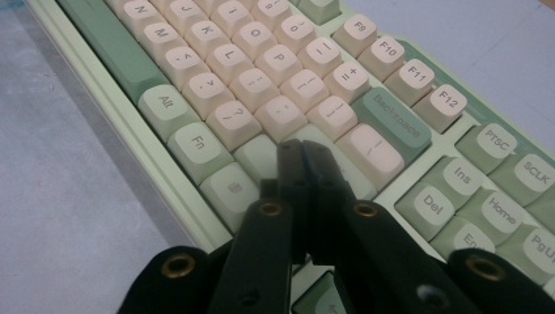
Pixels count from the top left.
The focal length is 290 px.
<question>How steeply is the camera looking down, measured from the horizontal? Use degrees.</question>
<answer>60</answer>
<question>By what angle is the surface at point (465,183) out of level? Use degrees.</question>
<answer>10</answer>
